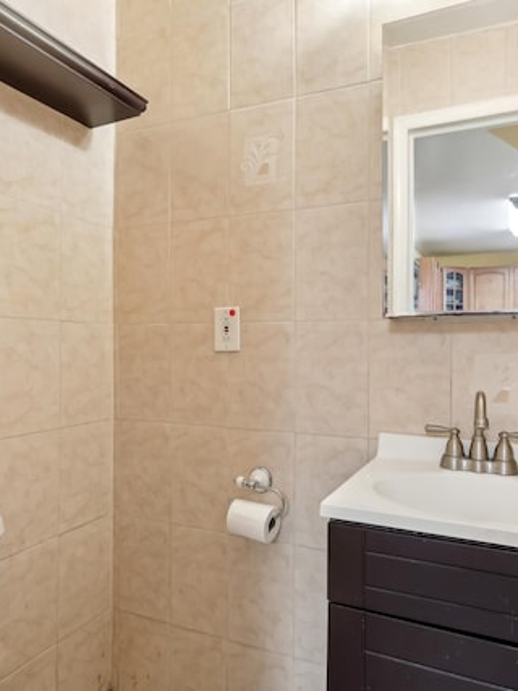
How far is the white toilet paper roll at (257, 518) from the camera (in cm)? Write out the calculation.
Opposite edges: (226, 514), (280, 526)
True span ≈ 14.3 cm
Span in the image = √((280 − 226)² + (526 − 514)²) = 55 px
Focal length ≈ 490 px
Distance = focal length × true span ÷ span in the image = 490 × 14.3 ÷ 55 = 127.4 cm
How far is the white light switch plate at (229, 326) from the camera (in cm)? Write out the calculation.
Opposite edges: (227, 306), (227, 352)
True span ≈ 13.1 cm
Span in the image = 352 − 306 = 46 px
Distance = focal length × true span ÷ span in the image = 490 × 13.1 ÷ 46 = 139.5 cm
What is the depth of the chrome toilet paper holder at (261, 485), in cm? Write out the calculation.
Opposite edges: (236, 476), (287, 512)
True span ≈ 16.9 cm
Span in the image = √((287 − 236)² + (512 − 476)²) = 62 px
Distance = focal length × true span ÷ span in the image = 490 × 16.9 ÷ 62 = 133.6 cm
